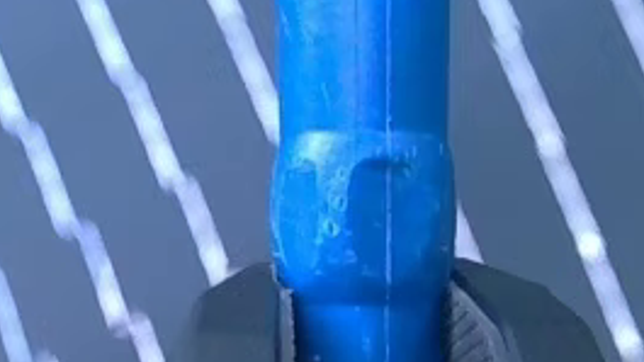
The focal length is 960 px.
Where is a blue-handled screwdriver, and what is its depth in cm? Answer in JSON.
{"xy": [363, 78], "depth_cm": 9.1}
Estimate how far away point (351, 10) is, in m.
0.091
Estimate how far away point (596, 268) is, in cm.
16.4
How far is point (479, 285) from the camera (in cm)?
8.7
